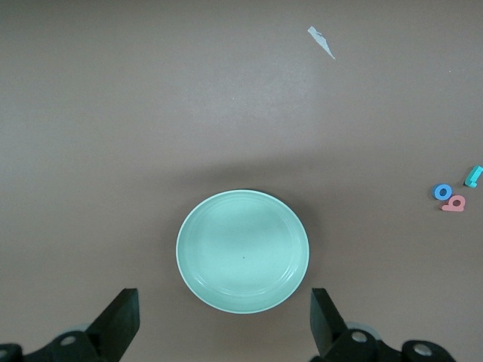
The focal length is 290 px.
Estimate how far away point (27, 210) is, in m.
0.456
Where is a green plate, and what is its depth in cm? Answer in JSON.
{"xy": [242, 245], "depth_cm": 45.2}
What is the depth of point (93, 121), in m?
0.428
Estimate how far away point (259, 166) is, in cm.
43.4
